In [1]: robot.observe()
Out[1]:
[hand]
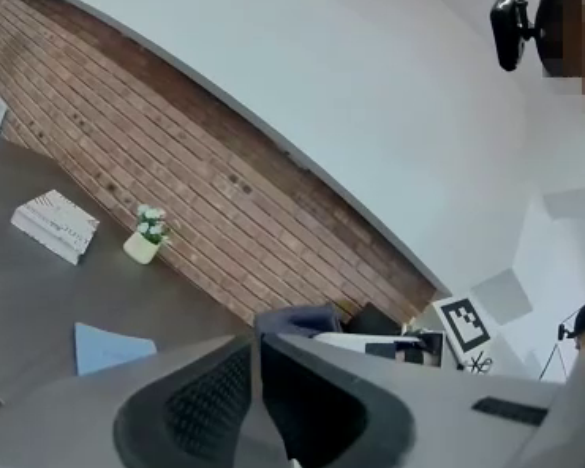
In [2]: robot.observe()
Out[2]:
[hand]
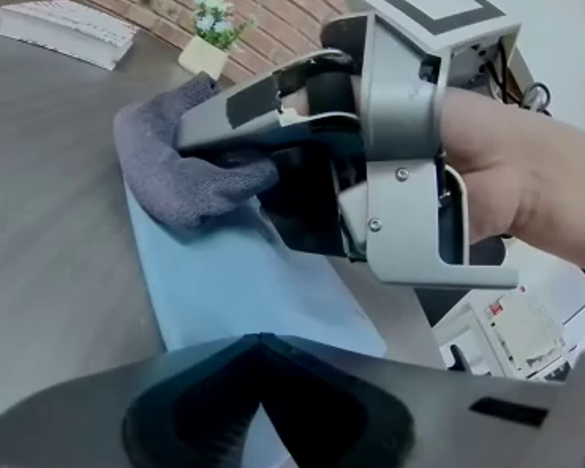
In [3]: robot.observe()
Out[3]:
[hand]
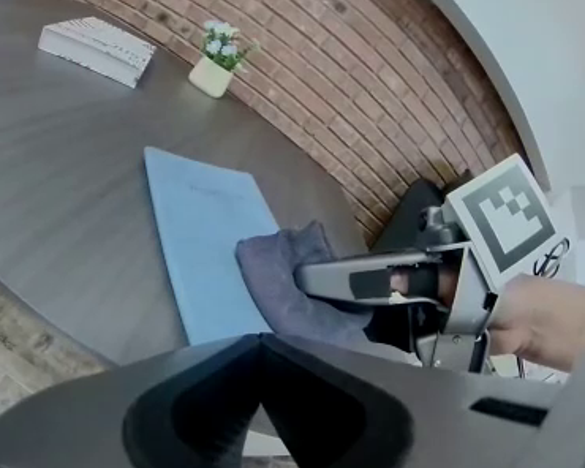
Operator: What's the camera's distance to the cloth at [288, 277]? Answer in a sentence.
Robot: In this image, the depth of the cloth at [288, 277] is roughly 0.193 m.
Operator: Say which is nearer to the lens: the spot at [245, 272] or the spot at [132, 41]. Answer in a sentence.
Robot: Out of the spot at [245, 272] and the spot at [132, 41], closest to the camera is the spot at [245, 272].
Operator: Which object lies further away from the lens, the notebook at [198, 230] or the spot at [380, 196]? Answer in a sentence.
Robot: Of the notebook at [198, 230] and the spot at [380, 196], the one farther from the camera is the spot at [380, 196].
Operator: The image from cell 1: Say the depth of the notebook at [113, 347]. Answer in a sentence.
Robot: Relative to the camera, the notebook at [113, 347] sits at a depth of 0.300 m.
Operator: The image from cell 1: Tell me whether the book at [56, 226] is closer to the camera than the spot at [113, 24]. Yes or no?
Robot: yes
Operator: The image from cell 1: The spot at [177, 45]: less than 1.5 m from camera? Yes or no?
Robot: yes
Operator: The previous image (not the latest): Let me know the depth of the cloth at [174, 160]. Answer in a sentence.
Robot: The cloth at [174, 160] has a depth from the camera of 0.125 m.
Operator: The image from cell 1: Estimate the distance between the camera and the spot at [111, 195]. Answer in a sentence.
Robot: From the look of it, the spot at [111, 195] is 0.813 m from the camera.
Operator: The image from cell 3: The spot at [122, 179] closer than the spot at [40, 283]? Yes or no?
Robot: no
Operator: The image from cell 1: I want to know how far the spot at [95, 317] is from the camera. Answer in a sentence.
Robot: In camera coordinates, the spot at [95, 317] has a depth of 0.330 m.
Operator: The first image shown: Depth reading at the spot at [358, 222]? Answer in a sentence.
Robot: Along the camera's viewing axis, the spot at [358, 222] is 1.084 m out.
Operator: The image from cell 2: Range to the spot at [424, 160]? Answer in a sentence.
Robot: In camera coordinates, the spot at [424, 160] has a depth of 0.107 m.
